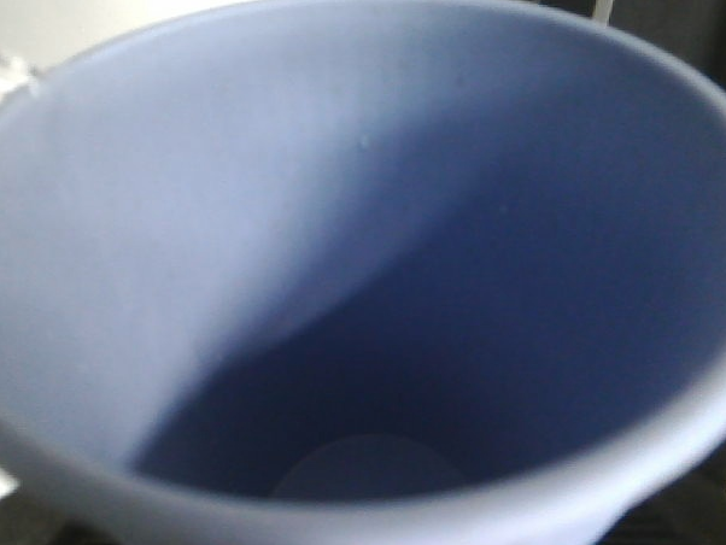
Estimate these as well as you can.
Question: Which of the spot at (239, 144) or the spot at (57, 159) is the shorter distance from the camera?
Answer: the spot at (57, 159)

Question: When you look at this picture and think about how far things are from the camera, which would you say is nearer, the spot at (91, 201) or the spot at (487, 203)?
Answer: the spot at (91, 201)

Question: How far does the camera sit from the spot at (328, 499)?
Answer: ~14.3cm

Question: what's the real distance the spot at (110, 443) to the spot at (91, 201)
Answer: ~3.7cm

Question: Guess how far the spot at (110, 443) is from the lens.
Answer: ~8.7cm

